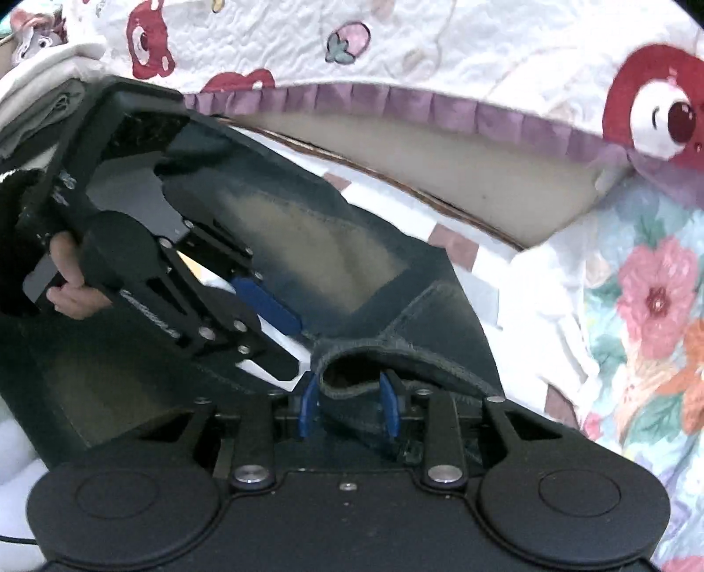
[request] Depth to point (315,313), please. (Unit: cm)
[reply] 31.2 centimetres
[request] how far is point (595,348) from point (447,99) in real life
(Unit: cm)
[reply] 37.1 centimetres
[request] distance from camera to point (388,275)? (Unit: cm)
[reply] 34.4 centimetres
